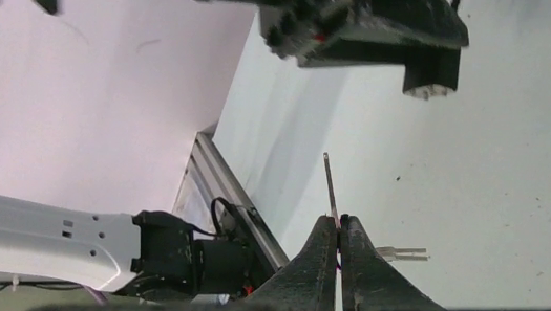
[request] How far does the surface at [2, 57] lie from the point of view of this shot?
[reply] Around 64.9 cm
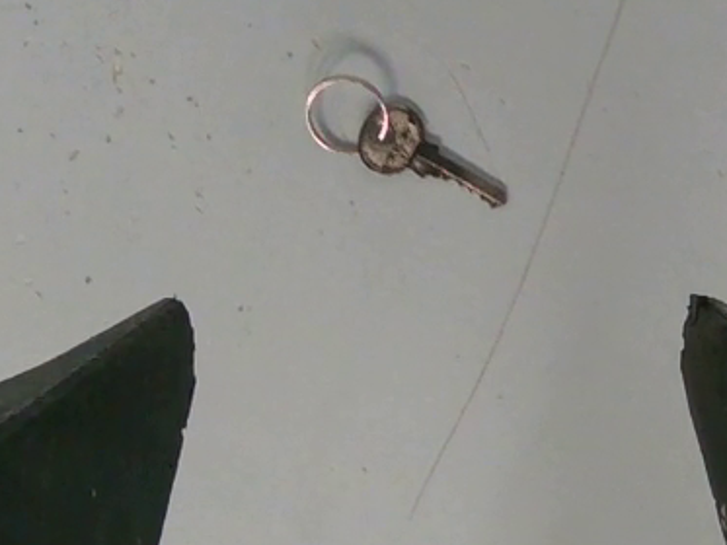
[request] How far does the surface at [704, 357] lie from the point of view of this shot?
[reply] Around 13.3 cm
